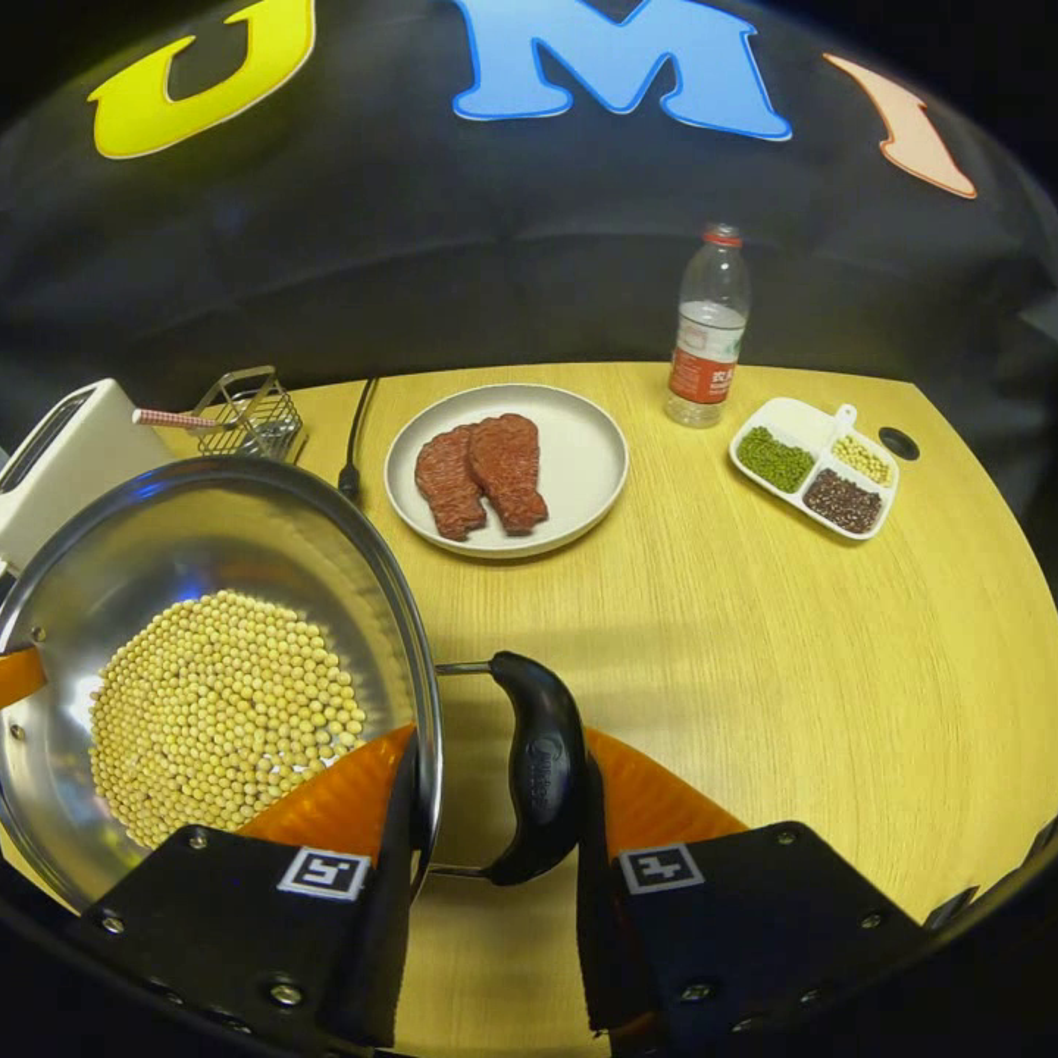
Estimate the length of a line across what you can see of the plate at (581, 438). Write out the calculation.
Physical size ≈ 20.7 cm
Opposite edges: (385, 470), (626, 470)
Size in the image = 626 - 385 = 241 px
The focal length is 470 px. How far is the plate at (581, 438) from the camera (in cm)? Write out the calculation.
Depth = focal length · physical size / size in the image = 470 · 20.7 / 241 = 40.4 cm
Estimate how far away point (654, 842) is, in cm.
7.1
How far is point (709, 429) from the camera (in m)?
0.415
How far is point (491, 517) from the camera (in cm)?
37.8
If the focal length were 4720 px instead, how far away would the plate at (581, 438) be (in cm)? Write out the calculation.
Depth = focal length · physical size / size in the image = 4720 · 20.7 / 241 = 405.4 cm
